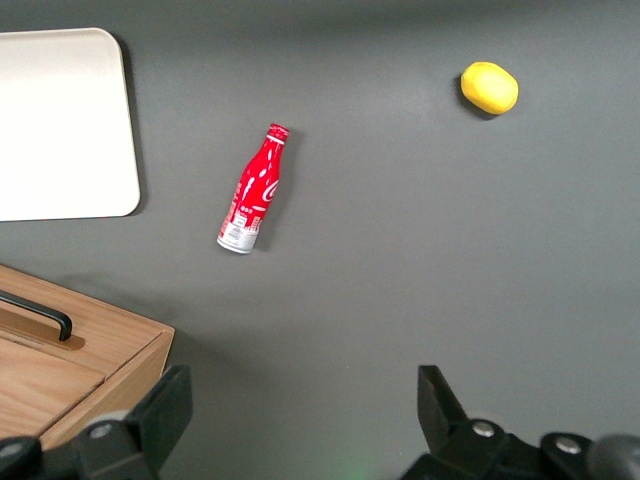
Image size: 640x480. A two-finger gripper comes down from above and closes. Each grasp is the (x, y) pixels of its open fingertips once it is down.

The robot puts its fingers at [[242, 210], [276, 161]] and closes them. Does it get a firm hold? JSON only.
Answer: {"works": false, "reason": "too_narrow"}

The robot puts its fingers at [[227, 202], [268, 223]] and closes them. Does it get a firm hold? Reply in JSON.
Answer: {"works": true}

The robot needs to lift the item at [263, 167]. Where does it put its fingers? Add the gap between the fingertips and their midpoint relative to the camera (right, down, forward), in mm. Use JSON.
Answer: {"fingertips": [[235, 179], [280, 199]], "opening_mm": 72, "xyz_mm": [-98, -75, 569]}

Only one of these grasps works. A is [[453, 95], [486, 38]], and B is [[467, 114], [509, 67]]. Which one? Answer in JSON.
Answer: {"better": "B", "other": "slips"}

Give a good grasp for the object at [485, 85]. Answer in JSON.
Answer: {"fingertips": [[471, 112], [502, 66]]}

